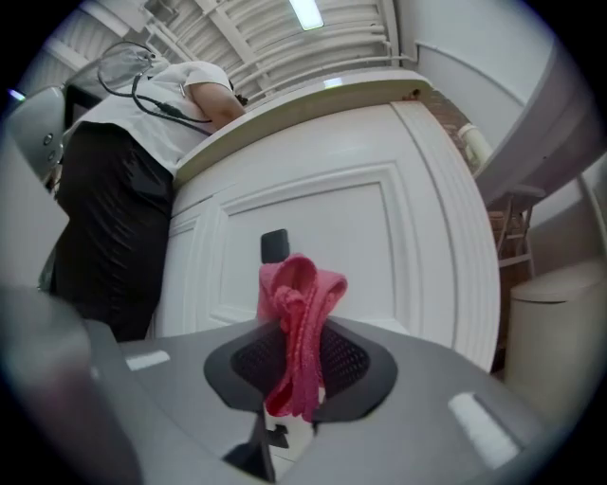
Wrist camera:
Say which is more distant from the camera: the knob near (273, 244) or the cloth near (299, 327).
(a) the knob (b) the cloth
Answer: (a) the knob
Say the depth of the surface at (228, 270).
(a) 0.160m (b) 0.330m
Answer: (a) 0.160m
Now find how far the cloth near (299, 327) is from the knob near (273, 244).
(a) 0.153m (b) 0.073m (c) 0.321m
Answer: (b) 0.073m
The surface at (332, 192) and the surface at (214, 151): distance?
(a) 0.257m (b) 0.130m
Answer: (a) 0.257m
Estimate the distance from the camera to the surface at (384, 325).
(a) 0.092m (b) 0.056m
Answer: (a) 0.092m
